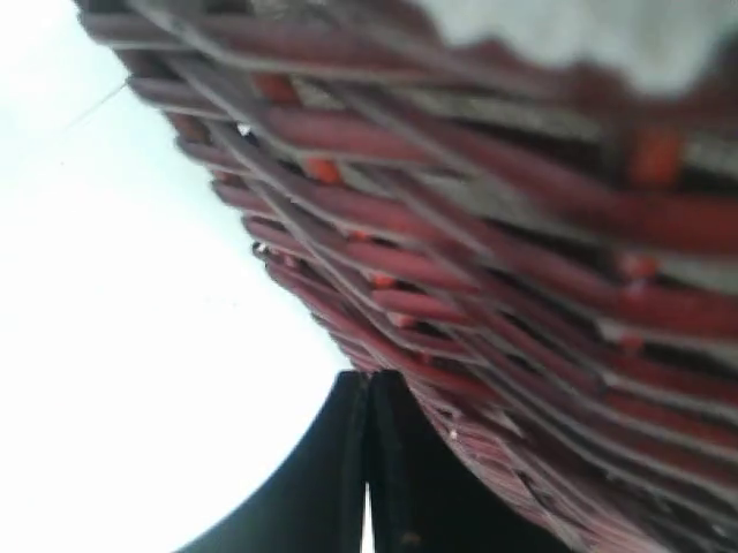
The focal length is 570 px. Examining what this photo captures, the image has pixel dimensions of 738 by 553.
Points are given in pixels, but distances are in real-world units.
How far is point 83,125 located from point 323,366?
0.457 m

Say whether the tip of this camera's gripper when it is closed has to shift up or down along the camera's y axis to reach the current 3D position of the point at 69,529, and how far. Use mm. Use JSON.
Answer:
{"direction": "down", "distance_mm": 145}

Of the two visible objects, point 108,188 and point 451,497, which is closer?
point 451,497

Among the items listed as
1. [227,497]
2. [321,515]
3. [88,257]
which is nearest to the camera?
[321,515]

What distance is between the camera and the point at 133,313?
19.12 inches

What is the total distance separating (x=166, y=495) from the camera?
0.369m

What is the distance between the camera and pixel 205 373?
1.381ft

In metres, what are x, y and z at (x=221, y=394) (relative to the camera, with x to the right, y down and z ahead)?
(-0.103, 0.100, 0.406)

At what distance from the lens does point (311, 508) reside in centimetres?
6.9

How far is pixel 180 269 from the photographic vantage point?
19.68 inches

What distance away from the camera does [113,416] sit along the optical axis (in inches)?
16.77

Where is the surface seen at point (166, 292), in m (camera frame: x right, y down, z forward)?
(-0.171, 0.032, 0.488)

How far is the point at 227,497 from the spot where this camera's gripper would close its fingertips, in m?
0.282

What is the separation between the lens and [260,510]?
2.74 inches

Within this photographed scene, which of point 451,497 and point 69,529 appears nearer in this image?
point 451,497

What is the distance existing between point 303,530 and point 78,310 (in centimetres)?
51.0

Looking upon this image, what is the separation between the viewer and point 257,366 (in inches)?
16.18

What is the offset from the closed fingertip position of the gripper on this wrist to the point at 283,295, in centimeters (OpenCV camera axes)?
(-6.5, 0.0, 32.4)

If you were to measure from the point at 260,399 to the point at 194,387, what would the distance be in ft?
0.191

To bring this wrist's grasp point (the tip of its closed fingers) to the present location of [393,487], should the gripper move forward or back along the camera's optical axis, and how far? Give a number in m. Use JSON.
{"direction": "back", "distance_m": 0.044}

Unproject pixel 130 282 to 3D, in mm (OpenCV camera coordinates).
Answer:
(-211, 25, 510)

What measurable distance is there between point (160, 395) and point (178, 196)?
21.4 centimetres

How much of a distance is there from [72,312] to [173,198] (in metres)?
0.138

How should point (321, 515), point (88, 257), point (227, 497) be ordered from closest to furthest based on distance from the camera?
1. point (321, 515)
2. point (227, 497)
3. point (88, 257)

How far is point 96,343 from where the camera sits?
0.479 meters

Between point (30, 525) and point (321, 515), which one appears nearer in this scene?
point (321, 515)

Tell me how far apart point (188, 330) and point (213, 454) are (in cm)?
11.2
